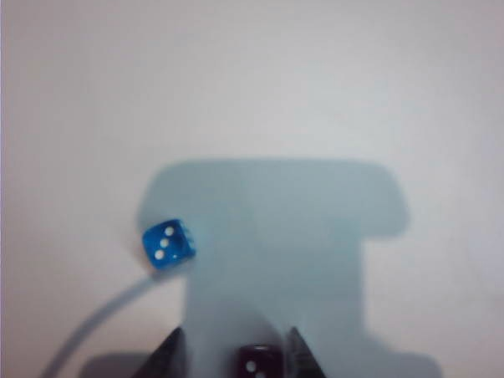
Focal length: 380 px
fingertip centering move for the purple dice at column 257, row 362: Right: 0.5 centimetres and down: 1.4 centimetres
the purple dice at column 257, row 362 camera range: 10.3 centimetres
